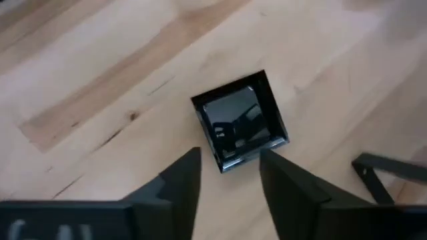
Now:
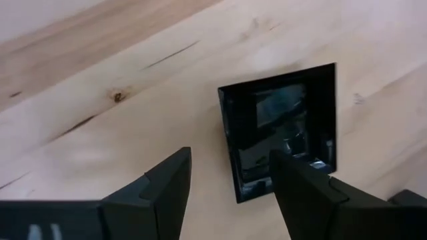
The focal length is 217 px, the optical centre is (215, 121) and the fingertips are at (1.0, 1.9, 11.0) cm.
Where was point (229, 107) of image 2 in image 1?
[203, 111]
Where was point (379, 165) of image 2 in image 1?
[333, 136]
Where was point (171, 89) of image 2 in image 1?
[164, 106]
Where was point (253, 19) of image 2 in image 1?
[207, 54]
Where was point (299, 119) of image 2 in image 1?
[255, 111]
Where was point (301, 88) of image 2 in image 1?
[250, 90]
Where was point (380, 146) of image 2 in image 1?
[328, 121]
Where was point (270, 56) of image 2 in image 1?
[224, 74]
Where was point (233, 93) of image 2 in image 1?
[203, 100]
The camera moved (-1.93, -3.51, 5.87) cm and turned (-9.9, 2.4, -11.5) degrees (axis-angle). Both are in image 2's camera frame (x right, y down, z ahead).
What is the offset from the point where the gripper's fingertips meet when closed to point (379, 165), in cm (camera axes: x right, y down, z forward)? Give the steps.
In image 1: (333, 136)
Lens distortion: small
Without the rotation = (333, 136) rotated by (9.9, -2.4, 11.5) degrees = (319, 121)
Parallax in x = 319 − 379 = -60 px
Pixels from centre = 319 − 215 = 104 px
Depth = (focal length × move right − pixels from centre × move ahead) / parallax = (217 × (-1.93) − 104 × 5.87) / (-60) = (-418.81 − 610.48) / (-60) = -1029.29 / (-60) = 17.2 cm
Right of the camera ≈ 13.2 cm
Down from the camera ≈ 3.5 cm
Offset = (right, down, depth) − fingertips = (13.2, 3.5, 17.2) − (1.0, 1.9, 11.0) = (12.2, 1.6, 6.2) cm
Between the fingers? no
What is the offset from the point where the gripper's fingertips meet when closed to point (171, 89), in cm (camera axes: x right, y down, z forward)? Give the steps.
In image 1: (164, 106)
Lens distortion: small
Without the rotation = (164, 106) rotated by (9.9, -2.4, 11.5) degrees = (161, 56)
Parallax in y = 56 − 89 = -33 px
Pixels from centre = 56 − 121 = -65 px
Depth = (focal length × move down − pixels from centre × move ahead) / parallax = (217 × (-3.51) − (-65) × 5.87) / (-33) = (-761.67 − (-381.55)) / (-33) = -380.12 / (-33) = 11.5 cm
Right of the camera = (x − centre x) × depth / focal length = (171 − 215) × 11.5 / 217 = -2.3 cm
Down from the camera = (y − centre y) × depth / focal length = (89 − 121) × 11.5 / 217 = -1.7 cm
Offset = (right, down, depth) − fingertips = (-2.3, -1.7, 11.5) − (1.0, 1.9, 11.0) = (-3.3, -3.6, 0.5) cm
Between the fingers? no
